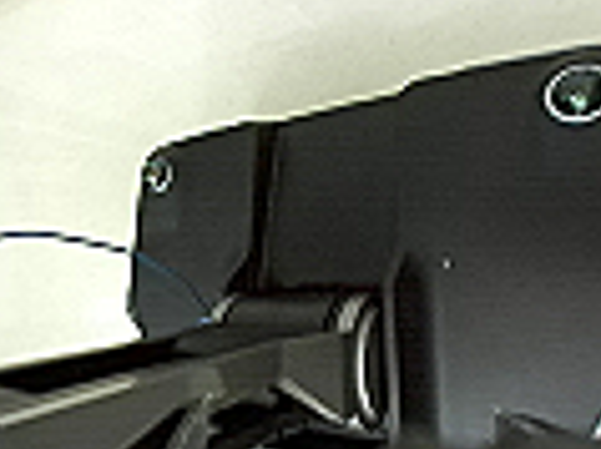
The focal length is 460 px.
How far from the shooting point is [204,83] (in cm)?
101.2

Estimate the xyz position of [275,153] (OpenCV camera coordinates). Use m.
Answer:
(-0.035, -0.099, 0.634)

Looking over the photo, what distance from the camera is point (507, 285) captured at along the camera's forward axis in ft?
1.402

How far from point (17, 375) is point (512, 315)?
15.35 inches

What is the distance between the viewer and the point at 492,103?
45.4cm

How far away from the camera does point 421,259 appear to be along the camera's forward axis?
458 mm

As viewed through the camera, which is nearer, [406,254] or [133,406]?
[133,406]

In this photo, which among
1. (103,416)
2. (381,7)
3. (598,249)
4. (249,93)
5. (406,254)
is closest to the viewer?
(103,416)

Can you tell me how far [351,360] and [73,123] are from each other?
115.4 centimetres

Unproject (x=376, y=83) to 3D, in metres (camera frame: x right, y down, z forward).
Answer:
(0.135, -0.253, 0.819)

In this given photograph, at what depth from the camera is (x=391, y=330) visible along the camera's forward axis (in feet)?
1.388

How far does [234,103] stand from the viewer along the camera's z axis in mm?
967

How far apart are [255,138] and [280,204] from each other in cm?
9.6

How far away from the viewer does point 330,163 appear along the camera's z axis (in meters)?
0.594

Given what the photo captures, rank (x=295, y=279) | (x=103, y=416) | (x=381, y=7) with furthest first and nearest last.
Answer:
1. (x=381, y=7)
2. (x=295, y=279)
3. (x=103, y=416)

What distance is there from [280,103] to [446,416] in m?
0.667

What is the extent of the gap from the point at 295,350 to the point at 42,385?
171 mm

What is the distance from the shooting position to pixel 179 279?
1.965 feet

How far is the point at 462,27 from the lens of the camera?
75.4 cm

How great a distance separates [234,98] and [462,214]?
65.0 cm

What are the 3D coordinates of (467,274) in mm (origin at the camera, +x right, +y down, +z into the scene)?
(158, 48, 441)

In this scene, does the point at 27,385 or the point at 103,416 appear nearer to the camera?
the point at 103,416

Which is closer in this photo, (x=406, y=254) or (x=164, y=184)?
(x=406, y=254)
